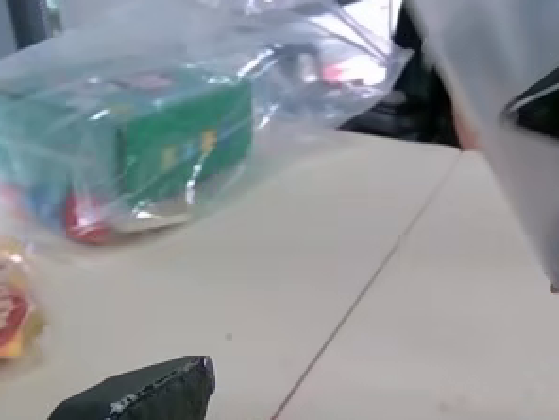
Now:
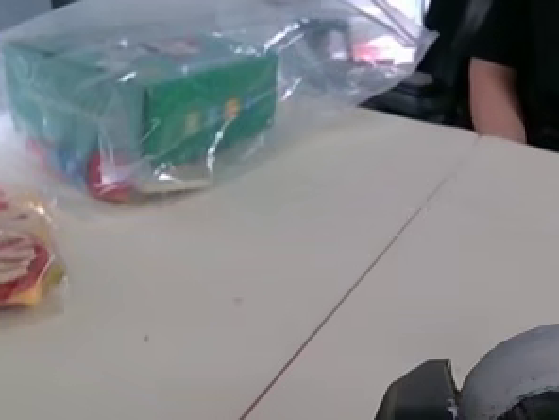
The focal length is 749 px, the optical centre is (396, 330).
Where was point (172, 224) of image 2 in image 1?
[154, 262]
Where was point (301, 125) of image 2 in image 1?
[279, 152]
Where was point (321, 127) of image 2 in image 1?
[301, 153]
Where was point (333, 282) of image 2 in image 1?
[325, 313]
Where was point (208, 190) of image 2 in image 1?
[189, 224]
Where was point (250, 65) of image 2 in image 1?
[224, 94]
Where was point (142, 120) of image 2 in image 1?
[117, 158]
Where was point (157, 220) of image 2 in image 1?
[139, 260]
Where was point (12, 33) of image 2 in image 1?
out of view
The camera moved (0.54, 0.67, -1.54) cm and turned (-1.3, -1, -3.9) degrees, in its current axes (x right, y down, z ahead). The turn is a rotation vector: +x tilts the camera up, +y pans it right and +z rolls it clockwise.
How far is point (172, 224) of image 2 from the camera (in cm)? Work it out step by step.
Match in image 1: (154, 262)
Lens distortion: small
Corrected for the turn = (154, 262) rotated by (1.3, 1, 3.9) degrees = (173, 229)
Parallax in y = 229 - 224 = 5 px, too small to triangulate
Depth by eye ≈ 52.9 cm
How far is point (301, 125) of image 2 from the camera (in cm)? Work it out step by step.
Match in image 1: (279, 152)
Lens distortion: small
Corrected for the turn = (279, 152) rotated by (1.3, 1, 3.9) degrees = (305, 127)
Parallax in x = 305 - 301 = 4 px, too small to triangulate
Depth by eye ≈ 67.9 cm
